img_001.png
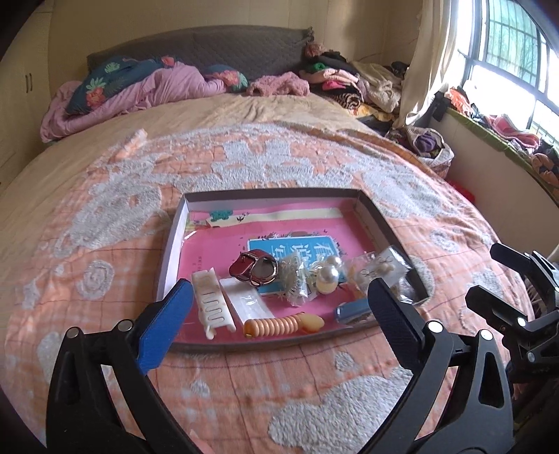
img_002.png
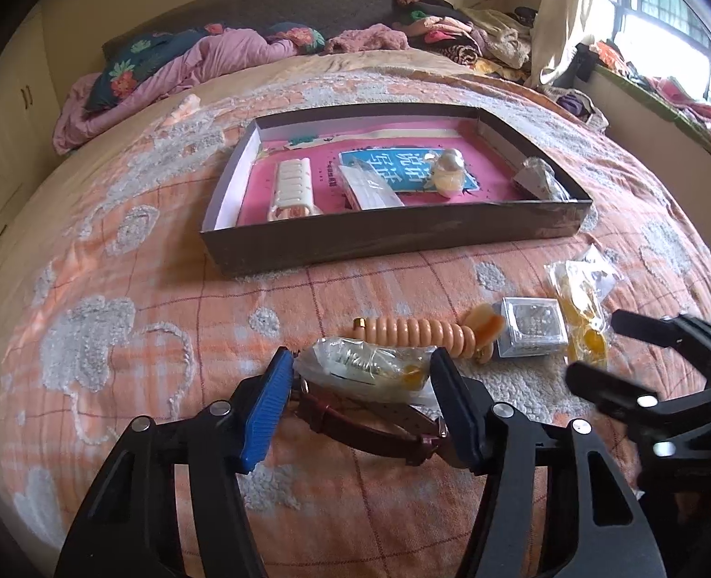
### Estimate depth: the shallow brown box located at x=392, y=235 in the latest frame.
Approximately 17.3 cm.

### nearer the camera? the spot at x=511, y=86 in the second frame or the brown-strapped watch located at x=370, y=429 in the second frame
Looks like the brown-strapped watch located at x=370, y=429 in the second frame.

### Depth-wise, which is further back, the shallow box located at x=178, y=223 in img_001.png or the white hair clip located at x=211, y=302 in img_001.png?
That's the shallow box.

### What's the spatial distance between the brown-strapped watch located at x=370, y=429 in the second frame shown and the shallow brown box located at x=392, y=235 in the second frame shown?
My estimate is 11.3 cm.

